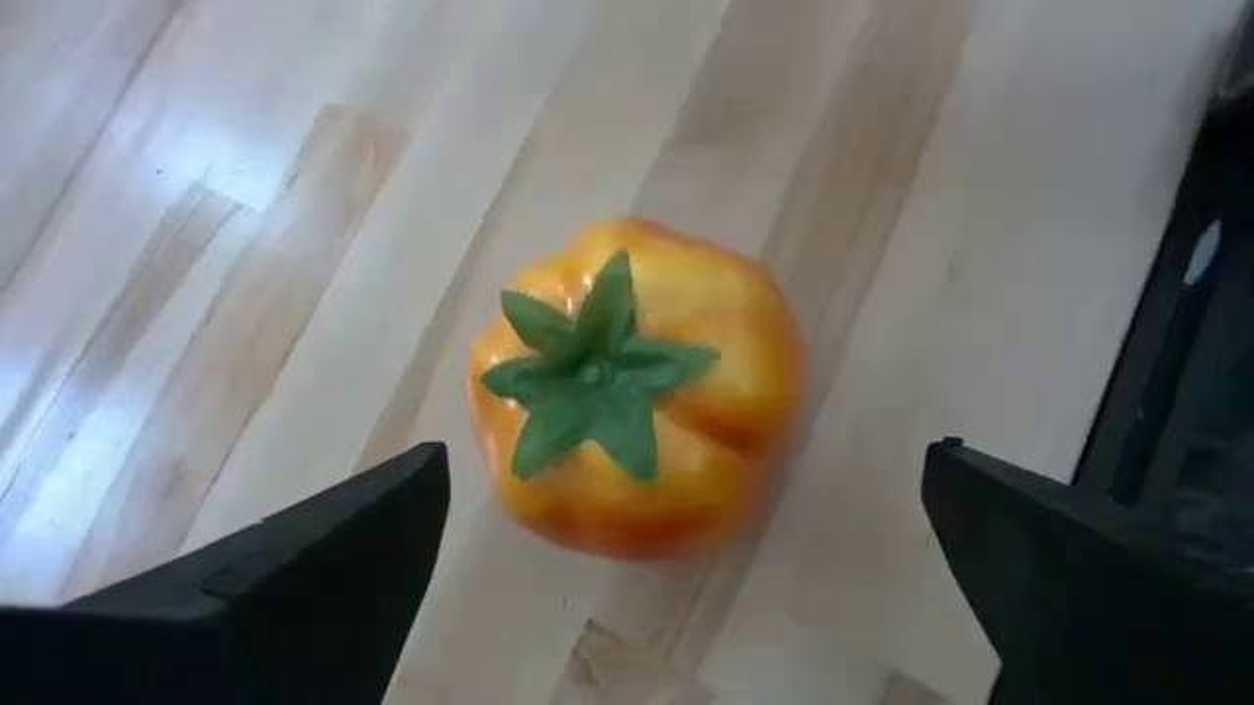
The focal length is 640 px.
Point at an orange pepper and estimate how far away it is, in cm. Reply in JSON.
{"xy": [633, 408], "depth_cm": 12.5}
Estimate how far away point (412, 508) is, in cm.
9.2
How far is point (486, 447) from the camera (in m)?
0.141
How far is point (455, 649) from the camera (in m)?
0.183
